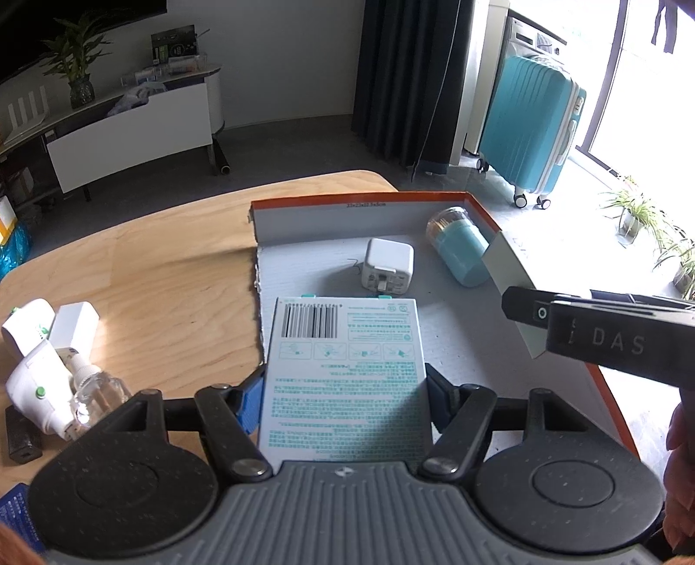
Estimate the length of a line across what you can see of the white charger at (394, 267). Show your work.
Real size ~ 4.0 cm
Endpoints: (364, 262), (412, 271)
Size in pixels = sqrt((412 - 364)**2 + (271 - 262)**2) = 49 px
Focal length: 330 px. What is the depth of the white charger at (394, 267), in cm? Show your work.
Distance = focal length * real size / size in pixels = 330 * 4.0 / 49 = 26.9 cm
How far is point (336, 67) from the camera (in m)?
1.28
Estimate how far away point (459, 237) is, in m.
0.28
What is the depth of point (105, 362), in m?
0.21
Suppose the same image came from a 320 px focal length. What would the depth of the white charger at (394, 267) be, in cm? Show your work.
Distance = focal length * real size / size in pixels = 320 * 4.0 / 49 = 26.1 cm
